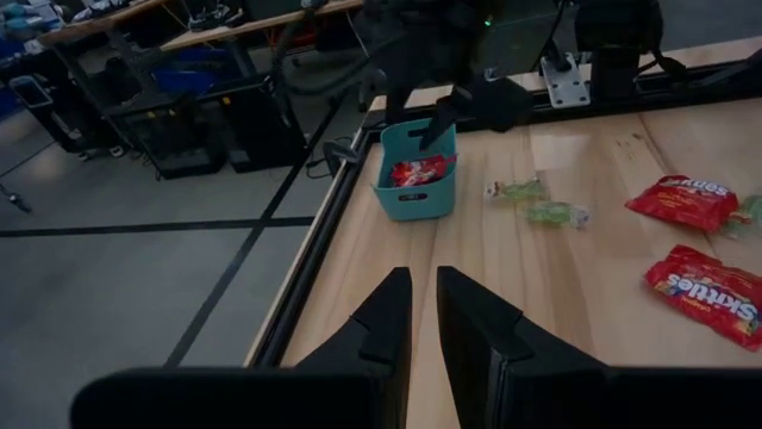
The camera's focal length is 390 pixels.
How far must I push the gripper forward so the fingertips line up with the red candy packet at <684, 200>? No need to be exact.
26 cm.
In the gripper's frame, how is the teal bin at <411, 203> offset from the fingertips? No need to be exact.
2 cm right, then 8 cm down, then 33 cm forward.
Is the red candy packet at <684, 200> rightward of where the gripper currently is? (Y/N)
Y
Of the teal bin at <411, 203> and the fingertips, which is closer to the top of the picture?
The teal bin at <411, 203>.
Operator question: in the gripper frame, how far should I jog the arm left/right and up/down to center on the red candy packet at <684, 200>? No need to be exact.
28 cm right, then 5 cm down.
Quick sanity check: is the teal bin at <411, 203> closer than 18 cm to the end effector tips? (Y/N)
N
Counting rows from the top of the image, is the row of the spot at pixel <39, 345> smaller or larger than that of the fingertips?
Larger.
